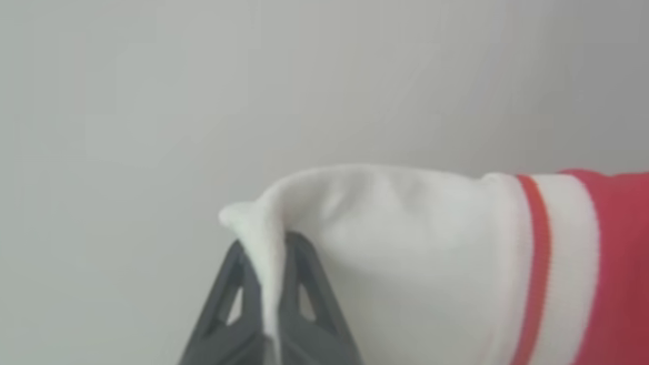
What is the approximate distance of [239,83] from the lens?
39.6cm

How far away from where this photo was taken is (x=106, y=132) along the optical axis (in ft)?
1.233

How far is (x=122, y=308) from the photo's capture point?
0.409 metres

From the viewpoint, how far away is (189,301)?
42.3cm

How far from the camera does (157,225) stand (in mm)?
401

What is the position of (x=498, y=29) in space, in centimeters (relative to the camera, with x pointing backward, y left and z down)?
(-44.6, -13.6, -12.1)

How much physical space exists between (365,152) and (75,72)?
21.9cm

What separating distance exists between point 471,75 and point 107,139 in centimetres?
28.4

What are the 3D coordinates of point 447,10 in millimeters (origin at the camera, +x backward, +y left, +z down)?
(-429, -93, -131)

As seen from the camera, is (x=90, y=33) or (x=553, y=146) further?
(x=553, y=146)

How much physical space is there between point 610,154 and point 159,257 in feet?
1.335

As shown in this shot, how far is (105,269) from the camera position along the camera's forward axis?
1.303 feet

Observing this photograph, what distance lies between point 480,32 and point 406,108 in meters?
0.083

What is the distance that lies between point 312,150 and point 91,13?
0.593ft

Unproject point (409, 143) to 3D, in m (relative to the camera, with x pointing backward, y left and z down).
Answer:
(-0.446, -0.067, -0.031)

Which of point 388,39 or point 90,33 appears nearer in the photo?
point 90,33

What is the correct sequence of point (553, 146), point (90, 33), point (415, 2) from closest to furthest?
point (90, 33)
point (415, 2)
point (553, 146)

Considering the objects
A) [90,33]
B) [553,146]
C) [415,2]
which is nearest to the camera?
[90,33]

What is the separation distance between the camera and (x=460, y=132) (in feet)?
1.501

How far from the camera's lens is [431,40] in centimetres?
43.1

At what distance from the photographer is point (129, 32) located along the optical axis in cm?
36.6

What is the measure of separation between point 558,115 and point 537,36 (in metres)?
0.072
